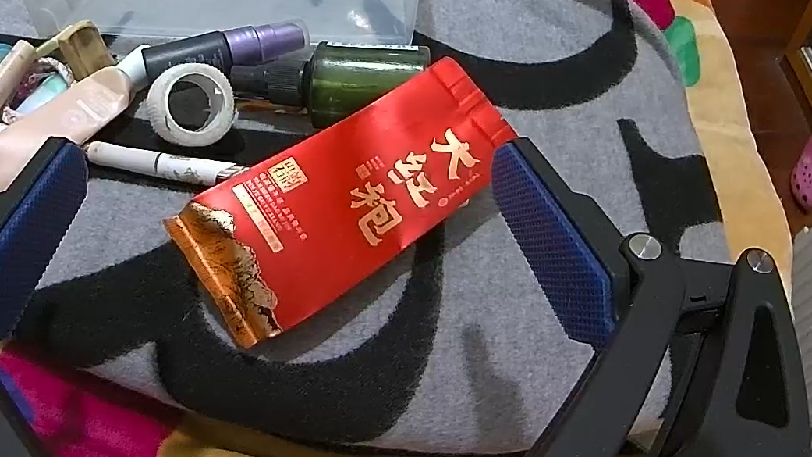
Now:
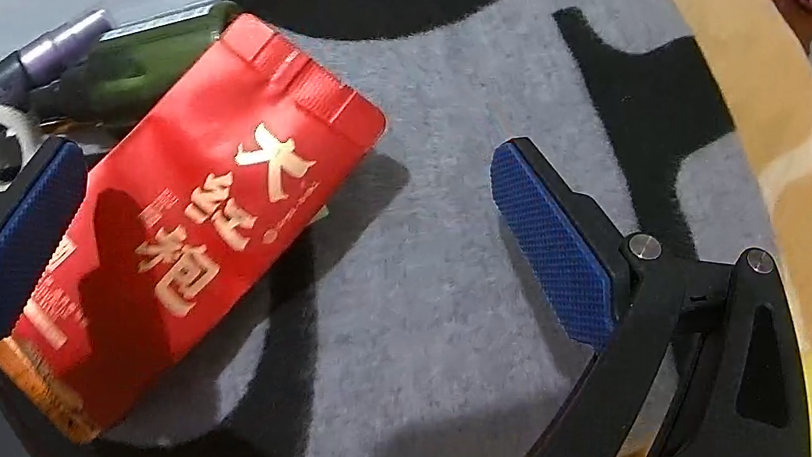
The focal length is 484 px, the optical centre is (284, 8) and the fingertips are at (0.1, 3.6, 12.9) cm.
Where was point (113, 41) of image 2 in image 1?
[319, 50]
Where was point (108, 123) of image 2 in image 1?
[302, 108]
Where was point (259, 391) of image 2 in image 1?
[396, 323]
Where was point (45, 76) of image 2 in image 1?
[245, 60]
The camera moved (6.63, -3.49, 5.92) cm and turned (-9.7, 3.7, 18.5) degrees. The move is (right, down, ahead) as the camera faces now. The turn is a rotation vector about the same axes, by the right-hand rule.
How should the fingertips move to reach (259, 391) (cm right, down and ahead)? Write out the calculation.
Match in image 1: (396, 323)
Lens distortion: too large to triangulate
Depth by eye ~ 10.2 cm
Right of the camera ~ -0.7 cm
Down from the camera ~ 10.5 cm
Offset = (right, down, depth) - fingertips = (-0.7, 10.5, 10.2) - (0.1, 3.6, 12.9) = (-0.8, 6.9, -2.7) cm
Between the fingers? no
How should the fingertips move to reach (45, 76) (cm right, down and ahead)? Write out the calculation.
Match in image 1: (245, 60)
Lens distortion: too large to triangulate
Depth by eye ~ 18.3 cm
Right of the camera ~ -10.0 cm
Down from the camera ~ 2.8 cm
Offset = (right, down, depth) - fingertips = (-10.0, 2.8, 18.3) - (0.1, 3.6, 12.9) = (-10.1, -0.8, 5.4) cm
Between the fingers? no
